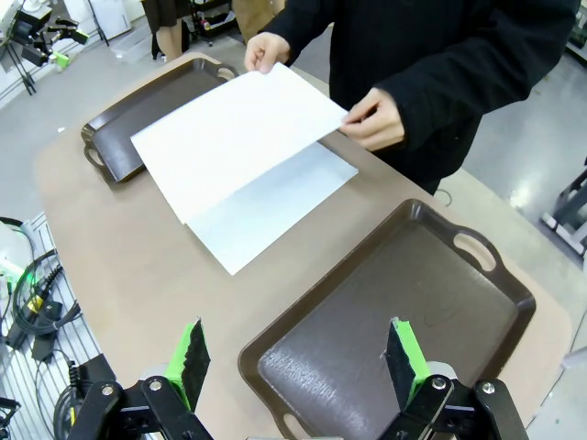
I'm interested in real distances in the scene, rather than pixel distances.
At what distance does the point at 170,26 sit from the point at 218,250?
6.592 ft

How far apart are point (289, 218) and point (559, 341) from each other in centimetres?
49.0

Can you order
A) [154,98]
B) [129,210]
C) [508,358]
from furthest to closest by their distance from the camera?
[154,98], [129,210], [508,358]

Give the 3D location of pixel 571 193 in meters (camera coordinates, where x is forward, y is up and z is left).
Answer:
(1.296, 0.197, -1.515)

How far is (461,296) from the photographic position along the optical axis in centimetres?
43.1

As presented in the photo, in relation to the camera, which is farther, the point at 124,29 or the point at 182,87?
the point at 124,29

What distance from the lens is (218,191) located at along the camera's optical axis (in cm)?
44.0

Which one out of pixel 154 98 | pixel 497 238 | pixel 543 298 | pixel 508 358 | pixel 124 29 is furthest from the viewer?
pixel 124 29

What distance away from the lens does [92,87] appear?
2.315 m

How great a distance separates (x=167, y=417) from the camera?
0.080 meters

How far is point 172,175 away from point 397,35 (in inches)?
17.02

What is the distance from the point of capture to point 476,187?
152.6 cm

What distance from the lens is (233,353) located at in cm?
44.1

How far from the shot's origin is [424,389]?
0.295 ft

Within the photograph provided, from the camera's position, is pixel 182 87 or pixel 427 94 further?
pixel 182 87

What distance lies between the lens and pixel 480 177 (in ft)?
5.215

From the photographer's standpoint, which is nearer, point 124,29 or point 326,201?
point 326,201

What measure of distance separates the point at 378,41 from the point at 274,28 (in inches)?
7.29

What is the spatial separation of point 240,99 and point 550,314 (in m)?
0.604

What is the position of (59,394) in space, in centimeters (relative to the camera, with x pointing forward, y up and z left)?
(53.0, -34.8, 48.2)

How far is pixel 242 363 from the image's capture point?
1.349 feet

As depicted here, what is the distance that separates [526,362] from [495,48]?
1.498 ft

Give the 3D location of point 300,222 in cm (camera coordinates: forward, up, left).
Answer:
(53.5, 1.4, -2.3)
